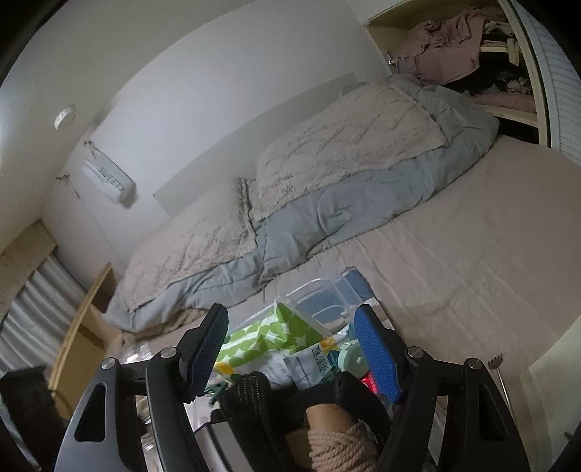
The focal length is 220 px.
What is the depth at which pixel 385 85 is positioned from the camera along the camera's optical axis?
0.631m

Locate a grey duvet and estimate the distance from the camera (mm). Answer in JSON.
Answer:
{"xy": [356, 203], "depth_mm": 608}

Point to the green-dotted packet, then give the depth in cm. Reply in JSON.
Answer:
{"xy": [269, 330], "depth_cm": 23.9}

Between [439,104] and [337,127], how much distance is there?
1.237 ft

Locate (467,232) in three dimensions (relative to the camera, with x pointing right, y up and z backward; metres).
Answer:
(0.398, 0.040, -0.396)

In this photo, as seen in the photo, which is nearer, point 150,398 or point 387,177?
point 150,398

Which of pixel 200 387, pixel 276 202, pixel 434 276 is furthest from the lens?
pixel 276 202

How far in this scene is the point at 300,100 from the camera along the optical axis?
2.761ft

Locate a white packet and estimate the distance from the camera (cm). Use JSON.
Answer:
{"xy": [309, 367], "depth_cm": 22.0}

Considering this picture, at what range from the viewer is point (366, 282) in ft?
1.584

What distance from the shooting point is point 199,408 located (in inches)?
16.87

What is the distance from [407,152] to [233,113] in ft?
2.388

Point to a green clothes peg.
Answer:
[217,389]

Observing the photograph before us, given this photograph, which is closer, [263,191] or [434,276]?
[434,276]

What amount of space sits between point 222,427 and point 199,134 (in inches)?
40.64

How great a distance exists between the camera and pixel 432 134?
0.519 metres

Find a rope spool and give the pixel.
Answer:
(338, 447)

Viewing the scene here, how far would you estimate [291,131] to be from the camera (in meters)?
0.753

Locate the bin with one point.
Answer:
[320, 291]

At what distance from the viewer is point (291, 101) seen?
0.841m

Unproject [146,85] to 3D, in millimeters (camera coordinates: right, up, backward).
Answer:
(-661, 746, -639)

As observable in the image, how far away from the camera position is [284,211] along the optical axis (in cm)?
65.0

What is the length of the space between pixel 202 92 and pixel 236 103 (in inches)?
6.55
